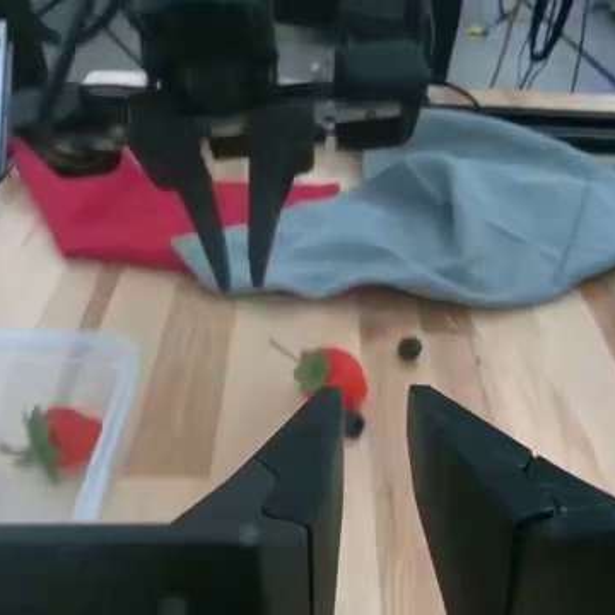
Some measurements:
Query: Which half of a non-mirrored copy of this photo contains the small dark berry @ (410, 347), right or left?
Result: right
Query: For a person standing where the camera is and facing the same way, which hand, right or left, is farther from the small dark berry @ (410, 347)?
Result: left
